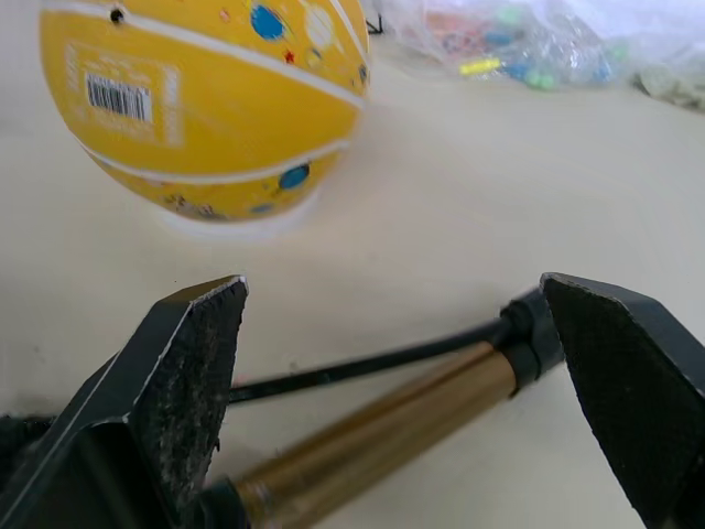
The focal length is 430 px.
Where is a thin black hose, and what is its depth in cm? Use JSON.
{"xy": [496, 331], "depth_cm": 19.0}
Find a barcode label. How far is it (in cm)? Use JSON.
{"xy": [126, 99], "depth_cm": 17.6}
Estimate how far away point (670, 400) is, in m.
0.061
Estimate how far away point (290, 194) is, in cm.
23.2
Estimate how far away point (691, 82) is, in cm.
45.9
